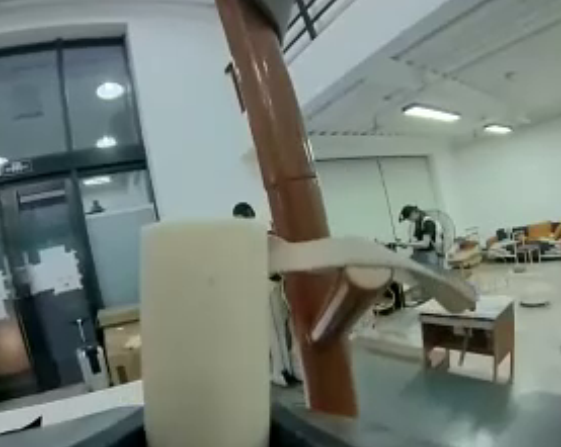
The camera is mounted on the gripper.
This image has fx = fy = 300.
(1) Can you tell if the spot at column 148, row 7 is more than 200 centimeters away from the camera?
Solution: yes
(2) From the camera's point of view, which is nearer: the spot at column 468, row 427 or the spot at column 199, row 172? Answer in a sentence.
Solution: Between the spot at column 468, row 427 and the spot at column 199, row 172, the lens is nearest to the spot at column 468, row 427.
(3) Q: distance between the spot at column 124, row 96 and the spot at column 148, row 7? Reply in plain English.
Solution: Straight-line distance, the spot at column 124, row 96 to the spot at column 148, row 7: 133 centimeters.
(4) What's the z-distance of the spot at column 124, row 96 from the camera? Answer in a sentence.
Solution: The spot at column 124, row 96 has a depth from the camera of 346 centimeters.
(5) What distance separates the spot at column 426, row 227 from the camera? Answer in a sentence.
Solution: The spot at column 426, row 227 is at a depth of 378 centimeters.
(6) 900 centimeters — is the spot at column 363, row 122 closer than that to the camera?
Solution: yes
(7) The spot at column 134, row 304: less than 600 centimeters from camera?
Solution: yes
